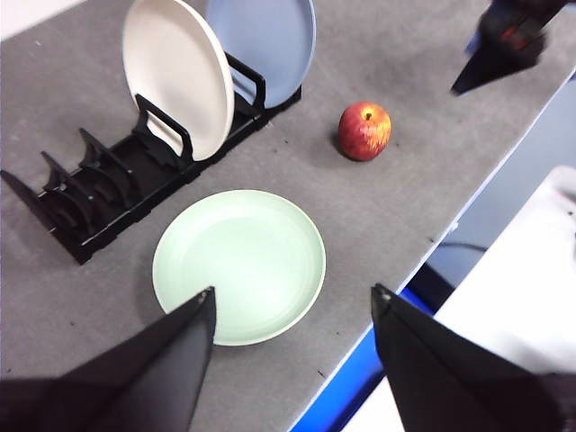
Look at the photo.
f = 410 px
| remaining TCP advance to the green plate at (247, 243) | 35.2 centimetres |
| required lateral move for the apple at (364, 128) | right |
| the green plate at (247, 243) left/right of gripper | left |
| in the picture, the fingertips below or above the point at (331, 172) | below |
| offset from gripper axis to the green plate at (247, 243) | left: 6.0 centimetres and down: 13.9 centimetres |
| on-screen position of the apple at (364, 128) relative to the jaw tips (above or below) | above |
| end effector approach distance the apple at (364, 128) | 43.7 centimetres |
